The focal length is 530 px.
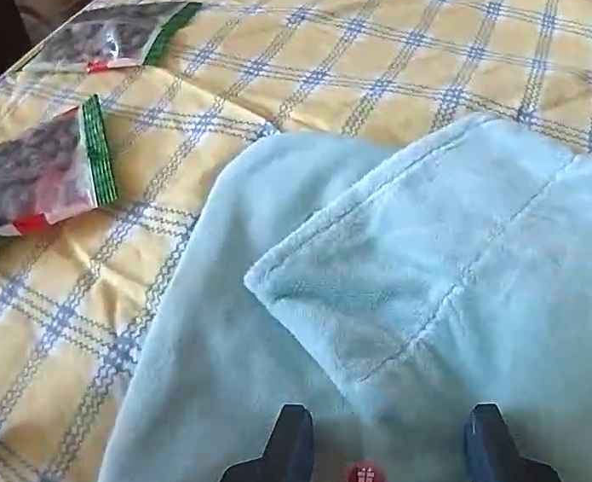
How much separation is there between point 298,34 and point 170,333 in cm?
16.0

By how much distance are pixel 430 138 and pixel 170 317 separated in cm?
9.7

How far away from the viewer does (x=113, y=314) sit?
0.499 ft

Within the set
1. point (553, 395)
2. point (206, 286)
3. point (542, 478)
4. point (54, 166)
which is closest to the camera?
point (542, 478)

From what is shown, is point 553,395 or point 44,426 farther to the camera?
point 44,426

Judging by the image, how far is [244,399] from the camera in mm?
126

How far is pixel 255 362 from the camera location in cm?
13.1

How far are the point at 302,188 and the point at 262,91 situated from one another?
0.218ft

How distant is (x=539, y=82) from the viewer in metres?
0.197

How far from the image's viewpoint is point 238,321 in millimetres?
139

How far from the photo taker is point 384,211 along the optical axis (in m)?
0.146

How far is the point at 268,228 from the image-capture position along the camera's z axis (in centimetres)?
15.7

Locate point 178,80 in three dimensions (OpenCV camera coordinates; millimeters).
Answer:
(-54, -71, 223)

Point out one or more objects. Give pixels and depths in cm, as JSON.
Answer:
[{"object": "yellow checked cloth", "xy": [401, 14], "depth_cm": 24.1}]

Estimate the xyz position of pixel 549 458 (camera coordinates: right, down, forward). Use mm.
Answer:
(54, 47, 97)

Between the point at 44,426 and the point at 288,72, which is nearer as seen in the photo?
the point at 44,426

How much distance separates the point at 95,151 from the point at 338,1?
0.478 feet

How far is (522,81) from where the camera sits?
0.199 metres
